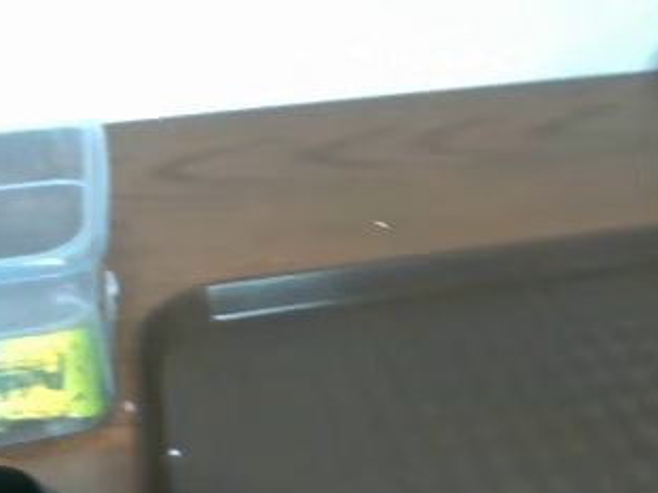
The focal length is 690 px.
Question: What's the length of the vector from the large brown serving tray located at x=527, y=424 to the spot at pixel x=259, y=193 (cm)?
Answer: 25.5 centimeters

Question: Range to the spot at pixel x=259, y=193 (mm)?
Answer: 487 millimeters

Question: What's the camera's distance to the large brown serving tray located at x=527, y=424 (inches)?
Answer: 12.1 inches

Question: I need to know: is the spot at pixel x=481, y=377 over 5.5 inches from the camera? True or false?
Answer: true

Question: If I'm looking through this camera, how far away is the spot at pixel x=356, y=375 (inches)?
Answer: 13.1 inches

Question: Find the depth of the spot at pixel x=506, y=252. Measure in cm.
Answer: 41.0 centimeters

